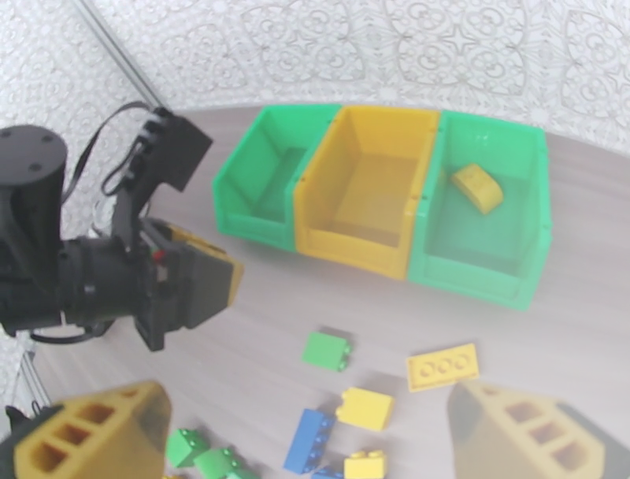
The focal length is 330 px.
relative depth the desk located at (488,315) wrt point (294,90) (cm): -28.0
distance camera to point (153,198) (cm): 55.7
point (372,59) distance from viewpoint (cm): 42.7
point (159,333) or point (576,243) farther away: point (576,243)
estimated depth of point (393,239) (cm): 34.7
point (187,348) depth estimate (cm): 37.2
